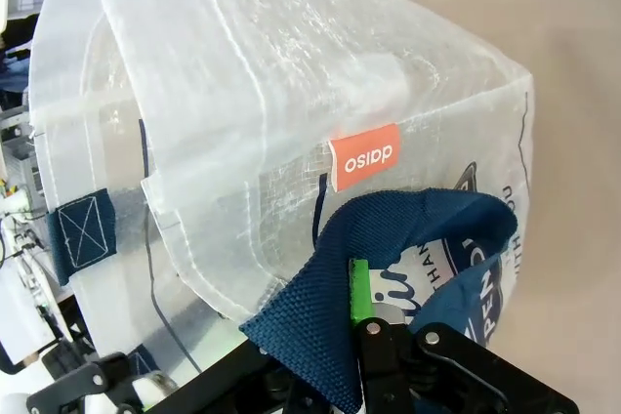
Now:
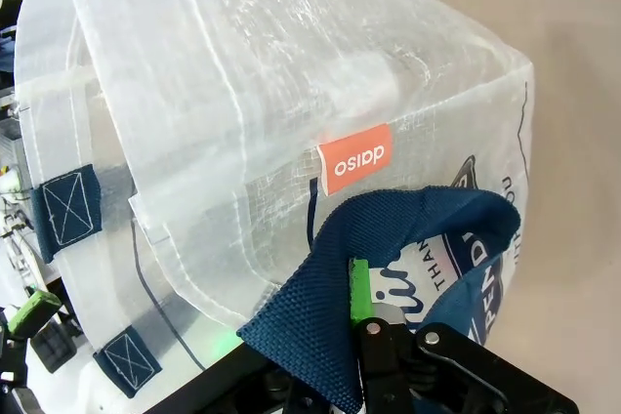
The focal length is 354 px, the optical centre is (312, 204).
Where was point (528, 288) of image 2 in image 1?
[535, 298]
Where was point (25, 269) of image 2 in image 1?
[36, 288]
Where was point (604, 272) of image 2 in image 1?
[610, 279]
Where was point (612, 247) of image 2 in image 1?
[617, 254]
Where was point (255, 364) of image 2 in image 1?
on the gripper
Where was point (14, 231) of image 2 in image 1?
[24, 251]
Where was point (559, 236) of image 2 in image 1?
[564, 246]
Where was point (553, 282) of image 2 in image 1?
[559, 291]
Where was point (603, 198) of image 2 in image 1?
[606, 206]
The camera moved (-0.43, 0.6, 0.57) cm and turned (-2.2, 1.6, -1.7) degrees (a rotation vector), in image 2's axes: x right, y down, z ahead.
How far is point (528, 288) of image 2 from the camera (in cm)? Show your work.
Match in image 1: (535, 298)
Lens distortion: too large to triangulate
Depth by eye ~ 32.9 cm
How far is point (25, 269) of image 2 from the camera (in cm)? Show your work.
Match in image 1: (36, 288)
Lens distortion: too large to triangulate
Depth by eye ~ 187.4 cm
